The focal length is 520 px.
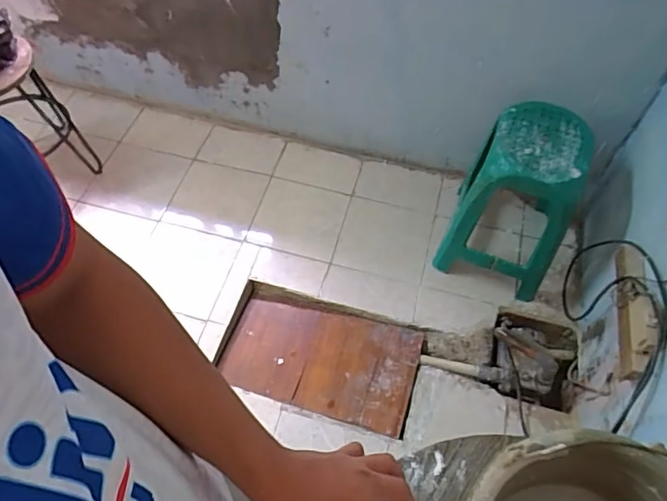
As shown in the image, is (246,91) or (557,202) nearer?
(557,202)

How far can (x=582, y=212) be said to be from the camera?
5.796 ft

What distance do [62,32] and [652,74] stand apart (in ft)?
6.69

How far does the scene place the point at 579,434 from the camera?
20.45 inches

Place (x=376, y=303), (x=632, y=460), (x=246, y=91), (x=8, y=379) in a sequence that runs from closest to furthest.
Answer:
(x=8, y=379) → (x=632, y=460) → (x=376, y=303) → (x=246, y=91)

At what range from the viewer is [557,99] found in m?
1.61

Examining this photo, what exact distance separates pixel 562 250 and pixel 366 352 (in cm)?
76.4

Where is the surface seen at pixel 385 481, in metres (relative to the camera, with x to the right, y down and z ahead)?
(0.048, 0.209, 0.471)

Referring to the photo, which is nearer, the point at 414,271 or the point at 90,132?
the point at 414,271

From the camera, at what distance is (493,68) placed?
162.7 cm

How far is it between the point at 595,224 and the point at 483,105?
546mm

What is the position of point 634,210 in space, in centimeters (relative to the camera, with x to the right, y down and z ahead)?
(81.4, -10.9, 140.3)

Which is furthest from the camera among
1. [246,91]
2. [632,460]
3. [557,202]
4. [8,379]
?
[246,91]

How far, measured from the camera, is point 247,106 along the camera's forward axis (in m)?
1.95

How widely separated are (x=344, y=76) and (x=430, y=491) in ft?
4.53

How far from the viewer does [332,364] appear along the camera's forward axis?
1.54 meters

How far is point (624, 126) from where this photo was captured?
1.56 meters

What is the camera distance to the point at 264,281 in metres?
1.68

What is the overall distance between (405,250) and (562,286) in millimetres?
529

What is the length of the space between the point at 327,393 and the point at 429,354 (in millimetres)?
329

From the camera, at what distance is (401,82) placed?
171.1 cm

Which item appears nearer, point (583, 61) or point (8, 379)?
point (8, 379)

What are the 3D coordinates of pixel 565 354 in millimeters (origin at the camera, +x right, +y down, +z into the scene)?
(708, 316, 1586)
